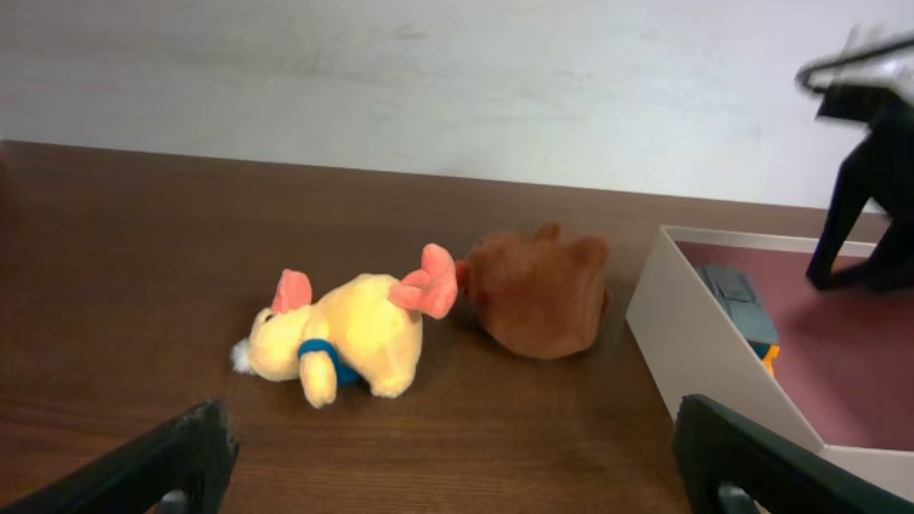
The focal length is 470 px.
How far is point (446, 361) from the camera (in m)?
0.342
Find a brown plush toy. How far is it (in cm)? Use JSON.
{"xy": [531, 284], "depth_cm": 32.7}
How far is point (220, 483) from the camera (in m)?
0.092
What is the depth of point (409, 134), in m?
0.608
